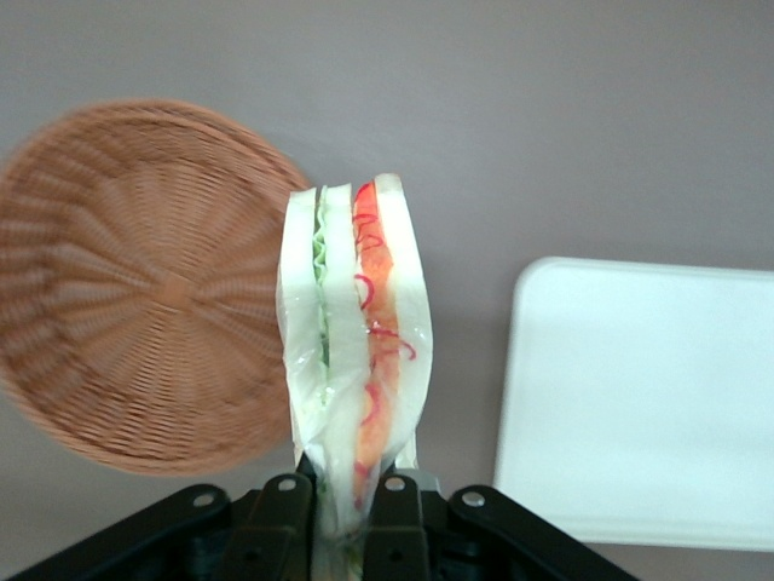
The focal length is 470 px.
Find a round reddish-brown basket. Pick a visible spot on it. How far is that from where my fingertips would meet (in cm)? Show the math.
Where the fingertips would meet: pixel (355, 447), depth ≈ 16.3 cm
Round reddish-brown basket: pixel (143, 206), depth ≈ 38.8 cm
Ahead = object depth - fingertip depth = 38.8 - 16.3 = 22.5 cm
Right of the fingertips ≈ -19.3 cm
Down from the fingertips ≈ -12.8 cm
Total distance = √(ahead² + right² + down²) = √(22.5² + (-19.3)² + (-12.8)²) = 32.3 cm
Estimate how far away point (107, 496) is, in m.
0.438
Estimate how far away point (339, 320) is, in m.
0.152
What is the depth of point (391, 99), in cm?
39.4
